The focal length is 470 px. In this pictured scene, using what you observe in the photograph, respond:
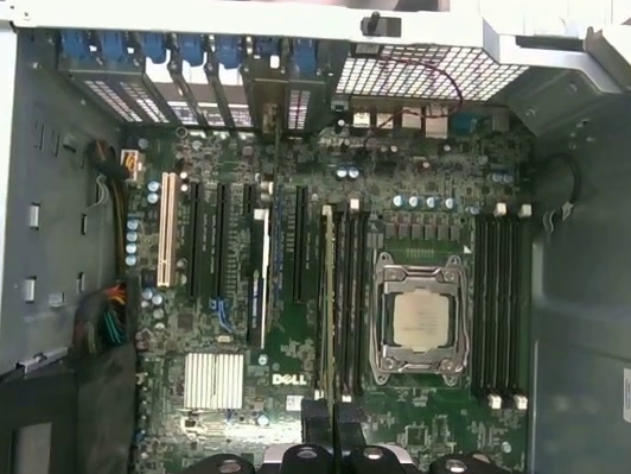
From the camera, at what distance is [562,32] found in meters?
0.251

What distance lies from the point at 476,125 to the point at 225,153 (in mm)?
201

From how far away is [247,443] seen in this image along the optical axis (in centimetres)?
35.9

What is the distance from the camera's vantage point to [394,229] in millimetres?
374

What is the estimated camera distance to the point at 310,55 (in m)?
0.249

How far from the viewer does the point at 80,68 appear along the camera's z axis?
0.837 feet

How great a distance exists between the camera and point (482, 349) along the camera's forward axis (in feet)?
1.227

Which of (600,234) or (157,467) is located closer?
(600,234)

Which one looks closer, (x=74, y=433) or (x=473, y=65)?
(x=74, y=433)

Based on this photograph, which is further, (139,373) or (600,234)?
(139,373)

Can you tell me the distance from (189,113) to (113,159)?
0.204ft

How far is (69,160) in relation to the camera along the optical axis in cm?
27.8

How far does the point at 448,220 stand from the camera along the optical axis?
379 mm

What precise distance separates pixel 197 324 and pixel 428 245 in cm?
19.2

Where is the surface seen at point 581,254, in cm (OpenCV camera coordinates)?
(18.3, 1.2, 32.6)

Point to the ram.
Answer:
[329,308]

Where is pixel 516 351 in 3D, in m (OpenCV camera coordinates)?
(0.159, 0.091, 0.376)

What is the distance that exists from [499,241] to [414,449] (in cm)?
17.8

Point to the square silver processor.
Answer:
(421, 320)
